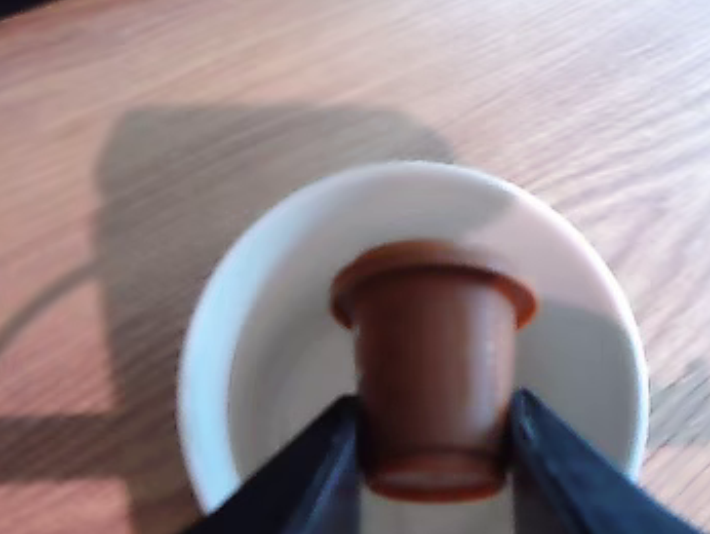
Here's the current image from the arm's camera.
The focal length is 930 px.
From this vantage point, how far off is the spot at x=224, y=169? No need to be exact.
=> 0.26 metres
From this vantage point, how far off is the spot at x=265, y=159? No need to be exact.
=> 0.26 metres
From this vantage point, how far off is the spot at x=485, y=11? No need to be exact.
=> 0.28 metres
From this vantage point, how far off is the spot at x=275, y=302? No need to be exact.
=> 0.19 metres
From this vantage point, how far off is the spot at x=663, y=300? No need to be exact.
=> 0.26 metres
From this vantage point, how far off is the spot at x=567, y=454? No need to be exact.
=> 0.11 metres
